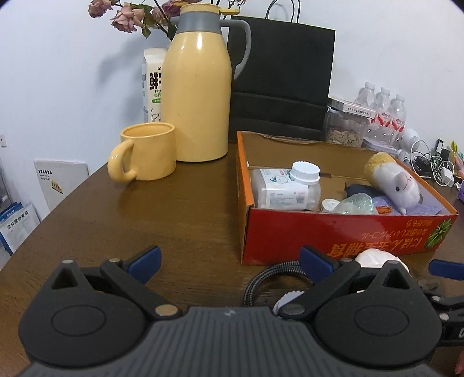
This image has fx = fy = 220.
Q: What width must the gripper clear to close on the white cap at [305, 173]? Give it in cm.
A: 3.8
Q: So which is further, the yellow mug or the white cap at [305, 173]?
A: yellow mug
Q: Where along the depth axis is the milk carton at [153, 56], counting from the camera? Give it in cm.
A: 38.4
